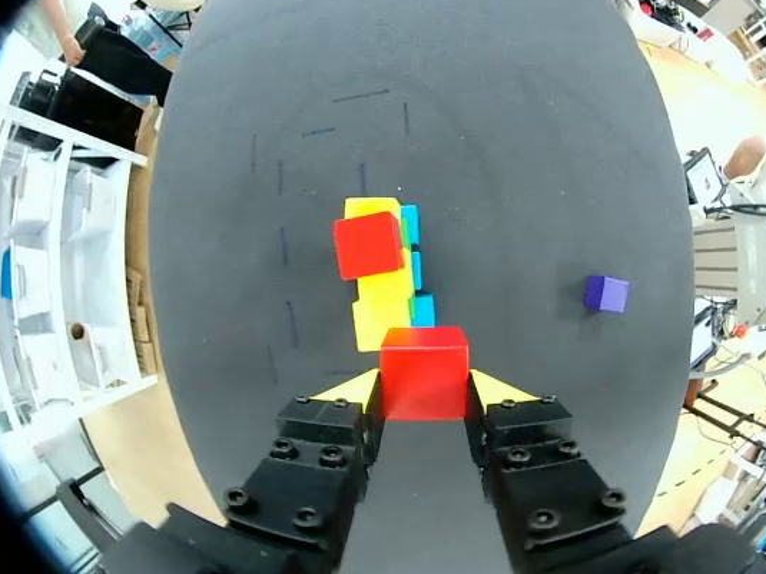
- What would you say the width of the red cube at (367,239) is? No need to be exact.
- 3 cm.
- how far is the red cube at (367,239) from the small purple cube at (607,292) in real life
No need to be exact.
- 21 cm.
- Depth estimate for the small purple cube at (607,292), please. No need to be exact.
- 23 cm.
